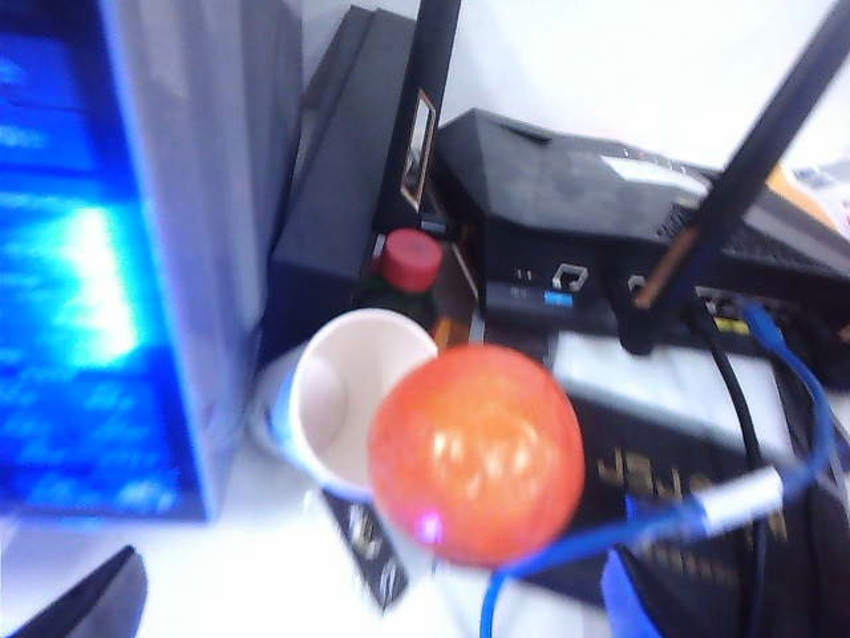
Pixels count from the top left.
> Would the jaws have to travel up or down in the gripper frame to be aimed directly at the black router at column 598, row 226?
down
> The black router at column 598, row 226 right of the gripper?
yep
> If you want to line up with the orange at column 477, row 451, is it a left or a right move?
right
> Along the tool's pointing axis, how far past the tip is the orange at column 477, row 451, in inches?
3.0 in
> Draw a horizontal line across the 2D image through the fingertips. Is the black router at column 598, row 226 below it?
nope
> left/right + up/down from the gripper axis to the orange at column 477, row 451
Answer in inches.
0.8 in right, then 2.0 in down
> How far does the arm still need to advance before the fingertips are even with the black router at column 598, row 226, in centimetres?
22.6 cm
